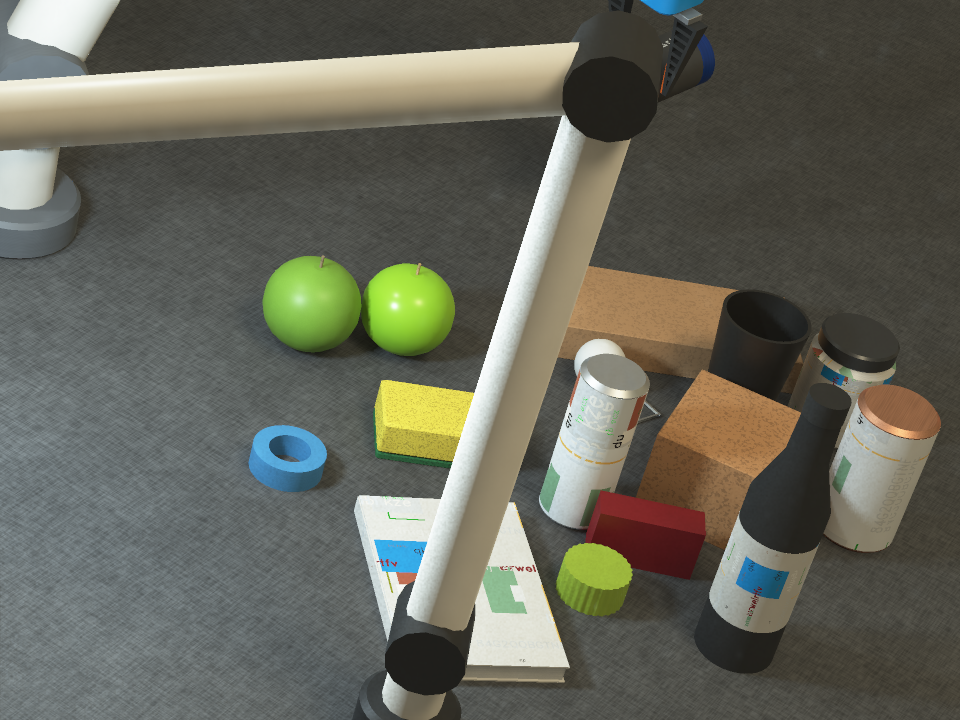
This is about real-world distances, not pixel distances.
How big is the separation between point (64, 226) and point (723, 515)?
0.579 meters

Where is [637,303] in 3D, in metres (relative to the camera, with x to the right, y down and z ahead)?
(0.133, -0.048, 2.121)

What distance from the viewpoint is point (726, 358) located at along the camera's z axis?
1.999 m

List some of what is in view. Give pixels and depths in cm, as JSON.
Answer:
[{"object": "cup", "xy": [758, 341], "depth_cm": 197.3}, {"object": "block", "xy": [648, 533], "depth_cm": 186.4}]

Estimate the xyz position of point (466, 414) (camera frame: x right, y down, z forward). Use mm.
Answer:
(-10, 42, 1933)

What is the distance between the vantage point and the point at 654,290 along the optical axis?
7.034 feet

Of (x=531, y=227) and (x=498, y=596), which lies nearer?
(x=531, y=227)

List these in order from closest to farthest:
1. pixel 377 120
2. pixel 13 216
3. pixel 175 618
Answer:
pixel 377 120, pixel 175 618, pixel 13 216

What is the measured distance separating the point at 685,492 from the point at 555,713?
25.5 cm

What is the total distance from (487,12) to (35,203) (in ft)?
2.281

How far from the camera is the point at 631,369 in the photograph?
1855 mm

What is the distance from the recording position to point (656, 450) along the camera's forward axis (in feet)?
6.261

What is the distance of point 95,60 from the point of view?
7.562ft

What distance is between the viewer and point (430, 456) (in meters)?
1.921

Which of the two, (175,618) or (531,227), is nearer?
(531,227)

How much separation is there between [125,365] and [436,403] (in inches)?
9.53

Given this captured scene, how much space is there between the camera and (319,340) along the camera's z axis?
1978mm

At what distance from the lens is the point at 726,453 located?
1900 mm
